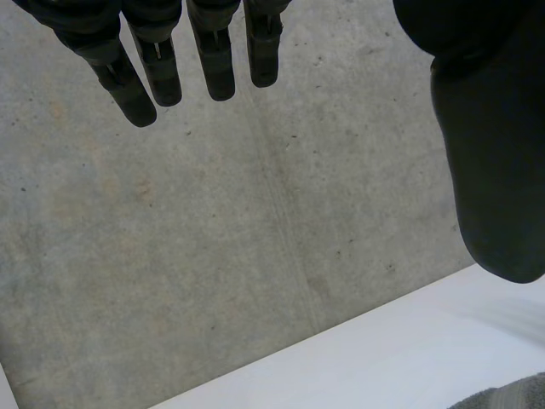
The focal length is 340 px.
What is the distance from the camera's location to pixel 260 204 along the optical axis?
0.70m

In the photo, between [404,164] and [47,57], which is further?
[404,164]

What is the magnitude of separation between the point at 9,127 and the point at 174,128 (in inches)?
10.94

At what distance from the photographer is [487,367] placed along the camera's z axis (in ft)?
1.55

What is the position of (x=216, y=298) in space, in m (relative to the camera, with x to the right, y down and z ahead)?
(-0.115, 0.185, 0.678)

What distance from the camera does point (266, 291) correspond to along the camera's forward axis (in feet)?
2.31

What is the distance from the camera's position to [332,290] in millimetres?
740

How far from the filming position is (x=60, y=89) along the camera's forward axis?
599 millimetres

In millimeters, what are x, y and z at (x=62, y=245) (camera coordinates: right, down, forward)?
(-385, 70, 606)

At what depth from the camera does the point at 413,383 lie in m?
0.49

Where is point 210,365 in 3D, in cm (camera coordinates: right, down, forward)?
(-12.7, 32.2, 67.5)

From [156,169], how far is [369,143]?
0.46 m

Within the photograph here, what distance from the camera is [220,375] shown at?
2.227 feet

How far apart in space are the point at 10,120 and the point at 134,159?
0.695 ft

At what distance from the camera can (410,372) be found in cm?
51.3

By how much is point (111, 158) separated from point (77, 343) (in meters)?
0.35

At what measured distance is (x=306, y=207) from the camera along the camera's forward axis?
723mm

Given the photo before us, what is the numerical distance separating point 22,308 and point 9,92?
381mm

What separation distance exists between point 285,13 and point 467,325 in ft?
2.33

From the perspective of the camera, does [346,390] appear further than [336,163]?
No
